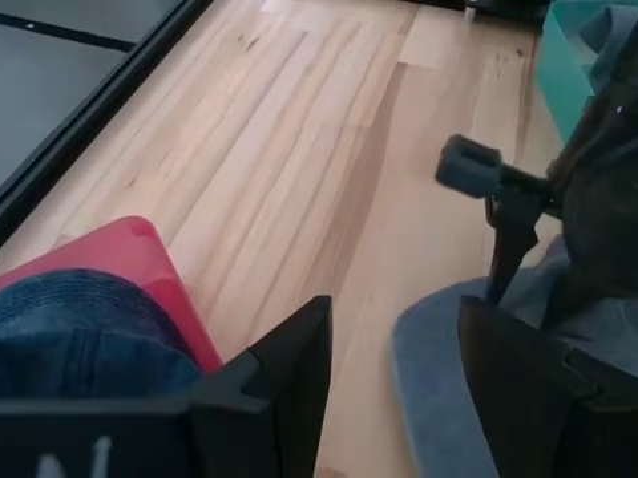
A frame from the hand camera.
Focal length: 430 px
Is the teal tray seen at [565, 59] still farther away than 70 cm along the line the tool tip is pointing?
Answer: no
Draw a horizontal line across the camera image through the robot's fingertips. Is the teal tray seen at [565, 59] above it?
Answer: yes
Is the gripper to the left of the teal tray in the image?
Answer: yes
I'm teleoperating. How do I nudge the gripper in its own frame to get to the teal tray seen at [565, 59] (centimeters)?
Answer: right 17.8 cm; up 8.1 cm; forward 33.0 cm
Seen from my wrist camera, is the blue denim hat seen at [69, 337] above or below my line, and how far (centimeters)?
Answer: down 5.1 cm
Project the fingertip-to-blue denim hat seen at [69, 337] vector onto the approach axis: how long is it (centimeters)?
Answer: 7.1 cm
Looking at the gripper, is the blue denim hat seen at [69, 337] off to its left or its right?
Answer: left
